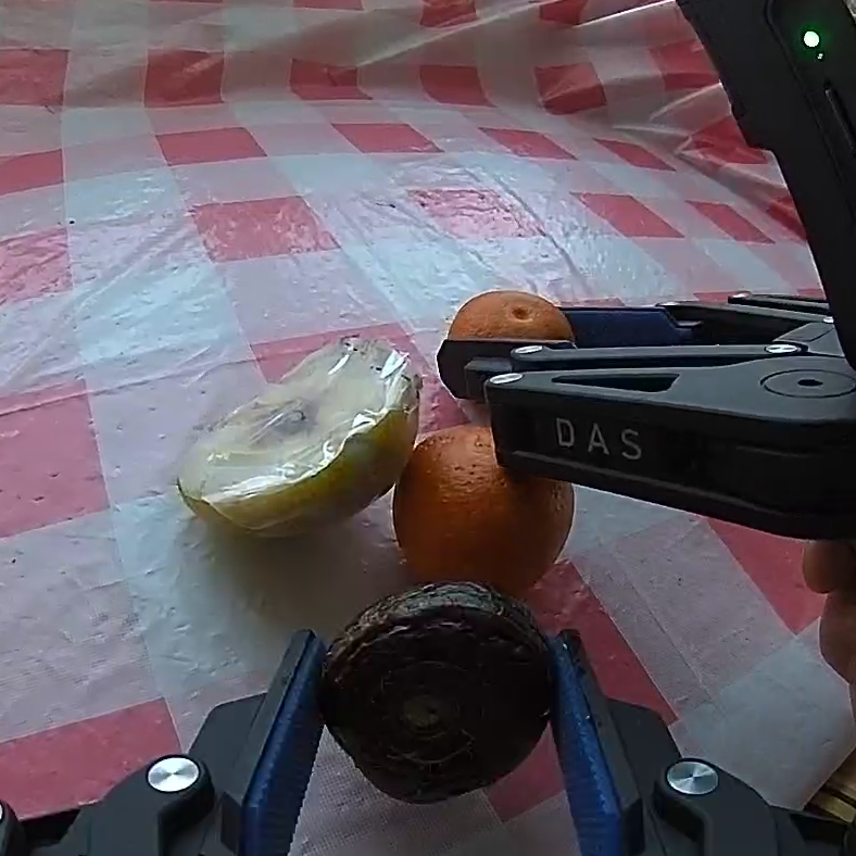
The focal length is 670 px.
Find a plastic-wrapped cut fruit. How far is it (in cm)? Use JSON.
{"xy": [323, 443], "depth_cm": 13.9}
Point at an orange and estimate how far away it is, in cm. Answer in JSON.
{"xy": [474, 521], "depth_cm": 14.5}
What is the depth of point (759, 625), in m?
0.185
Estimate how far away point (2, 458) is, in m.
0.163
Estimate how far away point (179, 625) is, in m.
0.146
